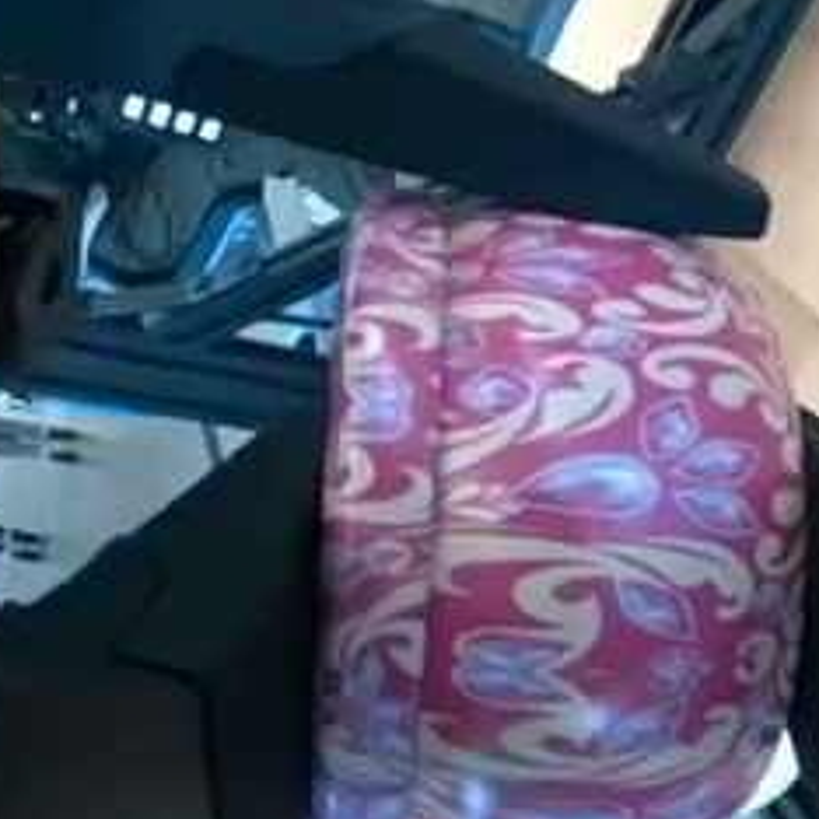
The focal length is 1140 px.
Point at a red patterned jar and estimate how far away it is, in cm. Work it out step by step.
Pixel: (565, 477)
Endpoints: (325, 531), (804, 556)
Span in the image = √((804 − 325)² + (556 − 531)²) = 480 px
Real span ≈ 3.7 cm
Depth = focal length × real span / span in the image = 1140 × 3.7 / 480 = 8.8 cm
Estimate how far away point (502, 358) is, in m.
0.090
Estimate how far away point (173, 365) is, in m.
0.512
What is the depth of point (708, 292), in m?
0.098
